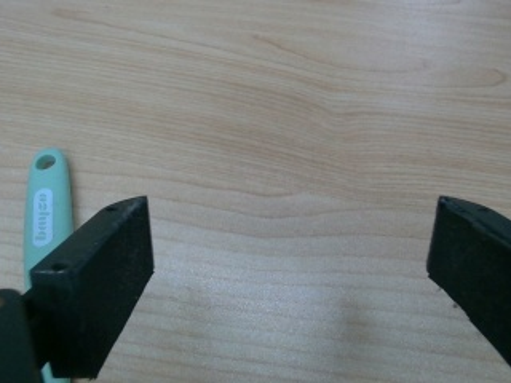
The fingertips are 3 centimeters off the tabletop.
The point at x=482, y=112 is 0 centimeters above the tabletop.
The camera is 13 centimeters above the tabletop.
